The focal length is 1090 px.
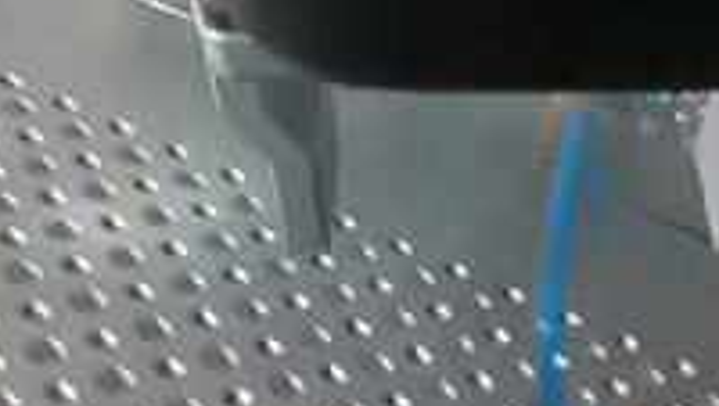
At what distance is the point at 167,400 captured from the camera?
0.29m

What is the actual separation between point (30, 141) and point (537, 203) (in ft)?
0.56

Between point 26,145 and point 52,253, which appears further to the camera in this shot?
point 26,145

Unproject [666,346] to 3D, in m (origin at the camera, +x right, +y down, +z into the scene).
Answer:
(0.100, 0.047, 0.349)

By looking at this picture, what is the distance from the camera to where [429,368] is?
12.59 inches

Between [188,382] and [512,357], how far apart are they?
9.7cm

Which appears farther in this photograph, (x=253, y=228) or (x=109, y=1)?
(x=109, y=1)

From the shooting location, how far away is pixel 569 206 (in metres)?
0.39

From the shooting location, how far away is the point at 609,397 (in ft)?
1.07

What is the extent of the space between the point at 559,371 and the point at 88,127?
16.9 centimetres

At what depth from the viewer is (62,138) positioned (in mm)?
356

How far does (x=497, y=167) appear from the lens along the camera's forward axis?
1.299 feet

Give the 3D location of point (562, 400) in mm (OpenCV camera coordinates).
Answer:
(60, 59, 322)

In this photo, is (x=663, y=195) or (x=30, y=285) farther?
(x=663, y=195)

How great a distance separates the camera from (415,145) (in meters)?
0.39

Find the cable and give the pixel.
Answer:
[551,339]

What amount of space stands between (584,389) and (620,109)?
0.15 meters

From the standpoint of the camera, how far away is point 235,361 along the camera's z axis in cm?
30.8
